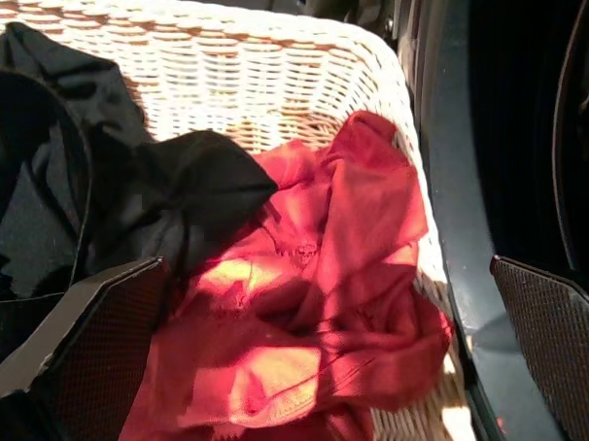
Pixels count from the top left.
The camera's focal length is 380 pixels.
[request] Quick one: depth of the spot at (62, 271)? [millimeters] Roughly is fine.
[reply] 203 millimetres.
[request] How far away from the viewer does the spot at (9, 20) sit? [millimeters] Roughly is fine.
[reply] 211 millimetres.
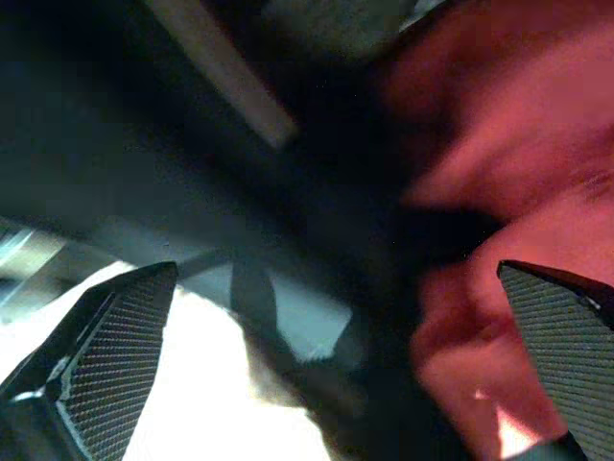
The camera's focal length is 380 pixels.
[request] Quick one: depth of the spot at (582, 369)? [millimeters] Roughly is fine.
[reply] 60 millimetres.
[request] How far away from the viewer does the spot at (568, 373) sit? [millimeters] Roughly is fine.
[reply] 63 millimetres.
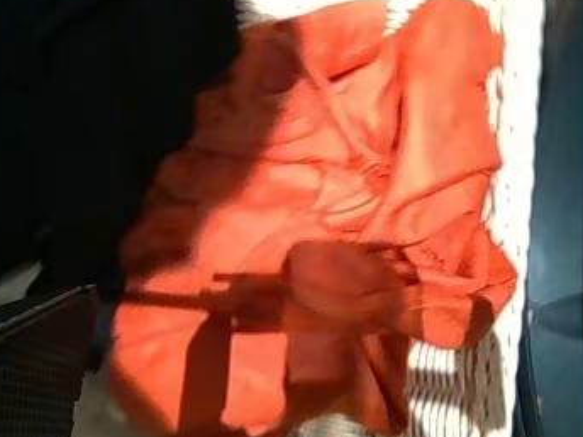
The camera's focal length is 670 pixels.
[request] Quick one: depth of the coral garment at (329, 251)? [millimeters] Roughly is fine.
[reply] 264 millimetres.
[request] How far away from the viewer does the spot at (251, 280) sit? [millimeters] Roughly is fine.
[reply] 267 millimetres.
